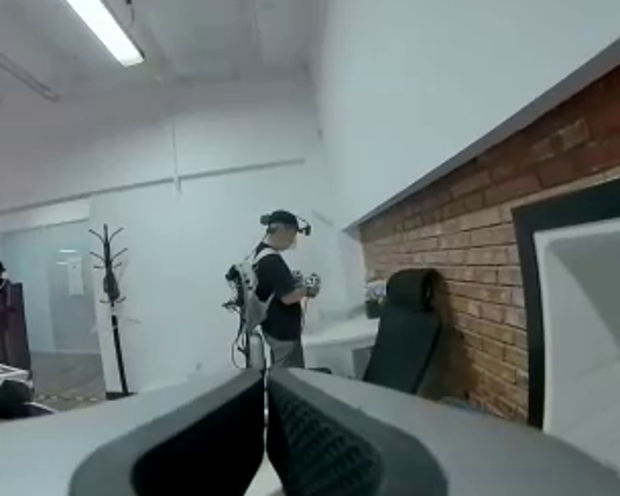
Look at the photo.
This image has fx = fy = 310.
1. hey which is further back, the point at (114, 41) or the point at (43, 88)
Looks like the point at (43, 88).
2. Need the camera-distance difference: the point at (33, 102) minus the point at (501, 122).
By about 203 cm.
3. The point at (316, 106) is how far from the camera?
That's 279 cm.
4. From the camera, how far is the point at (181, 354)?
Approximately 266 cm.
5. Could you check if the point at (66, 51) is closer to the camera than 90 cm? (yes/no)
no
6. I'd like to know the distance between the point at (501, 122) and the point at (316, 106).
I'd say 251 cm.
